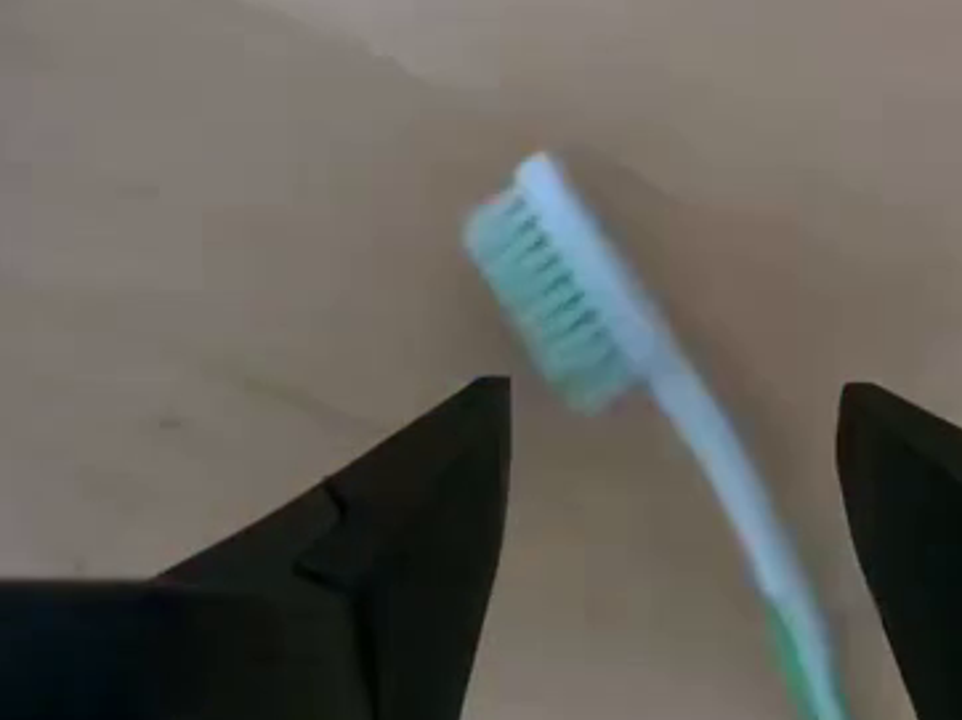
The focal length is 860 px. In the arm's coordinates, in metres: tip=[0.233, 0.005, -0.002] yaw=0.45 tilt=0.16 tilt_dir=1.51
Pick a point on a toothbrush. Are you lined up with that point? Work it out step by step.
Toothbrush: at (570, 293)
Where the gripper would land: (660, 389)
Gap right in the image ≈ -0.012 m
Gap up in the image ≈ 0.015 m
Image right, in the arm's axes = (cos(yaw), sin(yaw)) = (cos(0.45), sin(0.45)) = (0.900, 0.435)
Image up, in the arm's axes = (-sin(yaw), cos(yaw)) = (-0.435, 0.900)
Move = gap right × image right + gap up × image up = -0.012 × (0.900, 0.435) + 0.015 × (-0.435, 0.900) = (-0.017, 0.008) m
New position = tip + move = (0.233, 0.005) + (-0.017, 0.008) = (0.216, 0.013) m
Distance to move = √((-0.017)² + 0.008²) = 0.019 m
Lined up (within 0.02 m)? 0.019 < 0.02, so yes
